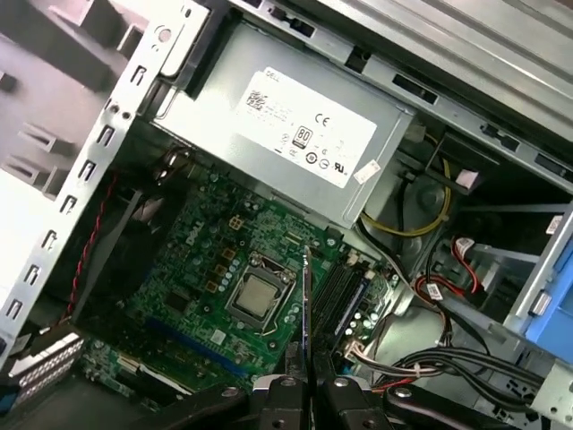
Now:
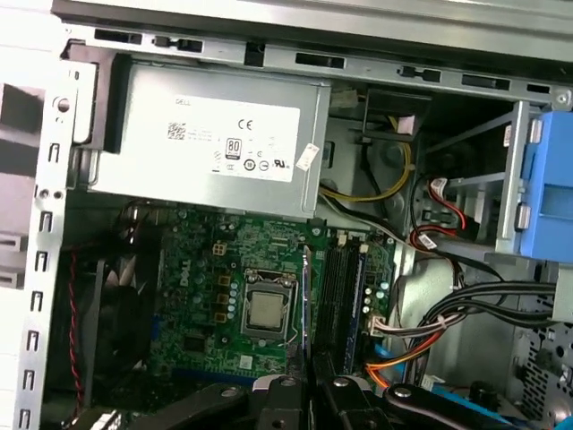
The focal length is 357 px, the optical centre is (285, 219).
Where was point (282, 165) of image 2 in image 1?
[341, 170]
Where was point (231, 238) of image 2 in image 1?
[250, 217]
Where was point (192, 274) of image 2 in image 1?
[200, 236]
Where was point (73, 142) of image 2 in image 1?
[160, 73]
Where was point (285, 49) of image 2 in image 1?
[387, 66]
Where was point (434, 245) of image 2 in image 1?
[440, 298]
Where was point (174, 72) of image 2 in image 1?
[275, 45]
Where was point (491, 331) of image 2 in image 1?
[453, 397]
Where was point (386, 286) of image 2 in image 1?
[375, 317]
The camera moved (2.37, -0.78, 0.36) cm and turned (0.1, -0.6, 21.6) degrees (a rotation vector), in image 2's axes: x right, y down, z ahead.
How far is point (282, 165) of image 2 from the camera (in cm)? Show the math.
In image 1: (341, 170)
Lens distortion: small
Corrected for the turn = (341, 170) rotated by (-0.1, 0.6, -21.6) degrees = (323, 153)
Disparity in x = 323 - 282 = 41 px
Pixels from centre = 323 - 285 = 38 px
Depth = (focal length * move right - pixels from centre * move ahead) / disparity = (357 * 2.37 - 38 * 0.36) / 41 = (846.09 - 13.68) / 41 = 832.41 / 41 = 20.3 cm
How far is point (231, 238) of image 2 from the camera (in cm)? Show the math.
In image 1: (250, 217)
Lens distortion: small
Corrected for the turn = (250, 217) rotated by (-0.1, 0.6, -21.6) degrees = (256, 230)
Disparity in x = 256 - 231 = 25 px
Pixels from centre = 256 - 285 = -29 px
Depth = (focal length * move right - pixels from centre * move ahead) / disparity = (357 * 2.37 - (-29) * 0.36) / 25 = (846.09 - (-10.44)) / 25 = 856.53 / 25 = 34.3 cm
